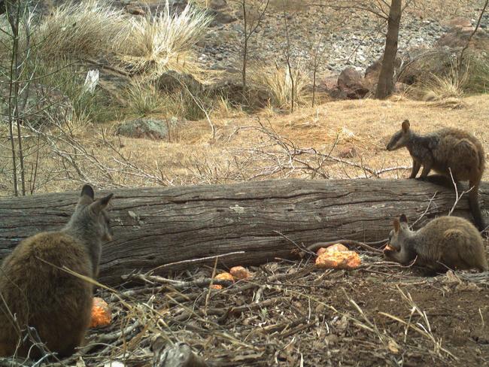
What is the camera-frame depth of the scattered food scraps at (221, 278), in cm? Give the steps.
Opposite edges: (210, 287), (232, 275)
True size across the view ≈ 21.4 cm
Size in pixels = √((232 − 210)² + (287 − 275)²) = 25 px
Focal length ≈ 560 px
Distance = focal length × true size / size in pixels = 560 × 21.4 / 25 = 479.4 cm
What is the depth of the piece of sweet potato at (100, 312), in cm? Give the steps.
Opposite edges: (100, 297), (100, 327)
True size across the view ≈ 21.7 cm
Size in pixels = 327 − 297 = 30 px
Distance = focal length × true size / size in pixels = 560 × 21.7 / 30 = 405.1 cm
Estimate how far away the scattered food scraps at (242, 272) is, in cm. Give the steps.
Opposite edges: (229, 274), (249, 271)
True size across the view ≈ 17.8 cm
Size in pixels = √((249 − 229)² + (274 − 271)²) = 20 px
Distance = focal length × true size / size in pixels = 560 × 17.8 / 20 = 498.4 cm
